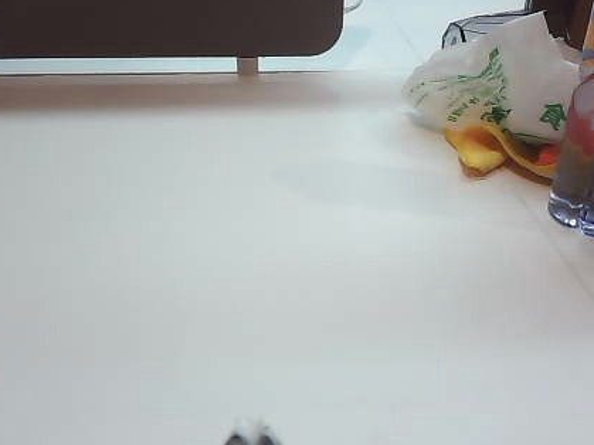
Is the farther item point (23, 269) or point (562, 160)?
point (562, 160)

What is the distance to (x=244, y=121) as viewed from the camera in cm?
59.1

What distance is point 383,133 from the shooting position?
572mm

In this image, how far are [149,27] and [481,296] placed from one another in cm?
45.0

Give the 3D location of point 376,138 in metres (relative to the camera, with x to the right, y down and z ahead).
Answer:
(0.070, -0.074, 0.563)

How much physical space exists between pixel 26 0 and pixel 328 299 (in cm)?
46.5

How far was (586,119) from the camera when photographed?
0.402m

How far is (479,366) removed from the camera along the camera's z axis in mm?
327

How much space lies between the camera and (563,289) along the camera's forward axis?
38.1 cm

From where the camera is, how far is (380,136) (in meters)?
0.566

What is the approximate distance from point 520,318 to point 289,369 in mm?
133

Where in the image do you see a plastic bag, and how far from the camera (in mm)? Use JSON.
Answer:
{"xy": [492, 85], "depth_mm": 505}

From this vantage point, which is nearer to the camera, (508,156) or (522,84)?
(522,84)

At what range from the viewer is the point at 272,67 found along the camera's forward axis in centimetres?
72.5

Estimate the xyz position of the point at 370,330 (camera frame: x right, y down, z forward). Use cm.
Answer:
(4.0, 5.8, 34.9)

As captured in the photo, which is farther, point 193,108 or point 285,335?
point 193,108

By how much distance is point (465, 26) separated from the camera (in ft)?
2.033

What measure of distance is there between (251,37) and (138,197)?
10.67 inches
